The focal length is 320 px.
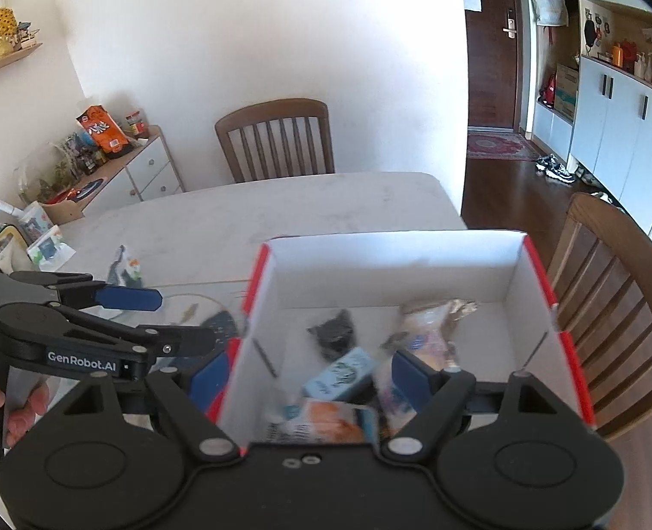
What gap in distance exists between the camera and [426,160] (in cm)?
124.8

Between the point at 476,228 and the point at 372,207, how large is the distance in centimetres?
131.5

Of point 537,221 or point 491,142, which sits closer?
point 537,221

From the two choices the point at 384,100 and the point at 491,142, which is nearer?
the point at 384,100

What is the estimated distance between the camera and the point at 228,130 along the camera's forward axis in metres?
1.138

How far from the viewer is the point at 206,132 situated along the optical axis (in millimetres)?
1207

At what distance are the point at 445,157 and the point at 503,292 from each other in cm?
105.9

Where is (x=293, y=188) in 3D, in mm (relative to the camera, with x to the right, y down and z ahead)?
(-64, -152, 621)

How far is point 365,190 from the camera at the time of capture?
22.80 inches

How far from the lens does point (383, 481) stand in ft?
0.152

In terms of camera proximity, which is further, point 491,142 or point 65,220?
point 491,142

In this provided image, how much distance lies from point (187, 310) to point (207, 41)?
107.2 centimetres

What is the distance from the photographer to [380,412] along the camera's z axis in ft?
0.800

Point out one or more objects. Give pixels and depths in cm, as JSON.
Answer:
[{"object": "low cabinet", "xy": [117, 175], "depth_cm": 93.0}]

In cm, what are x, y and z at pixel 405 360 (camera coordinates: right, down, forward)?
(3.1, 3.6, 11.6)

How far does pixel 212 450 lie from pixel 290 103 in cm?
120.8

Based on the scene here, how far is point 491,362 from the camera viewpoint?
11.85 inches

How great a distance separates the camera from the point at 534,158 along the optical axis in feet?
6.901
